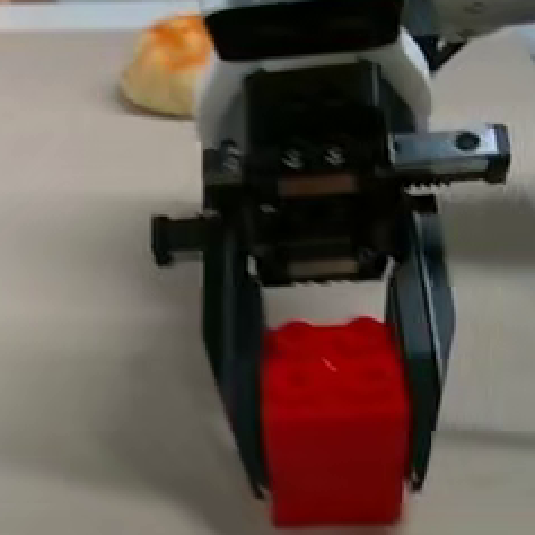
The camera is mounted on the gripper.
[request] What's the minimum gripper opening that fits around the red block? I need it in centimetres.
[reply] 3.1
[request] Figure out the length of the red block. I need it in centimetres.
[reply] 4.6
[request] Let me know the depth of the red block. I need it in centimetres.
[reply] 19.6
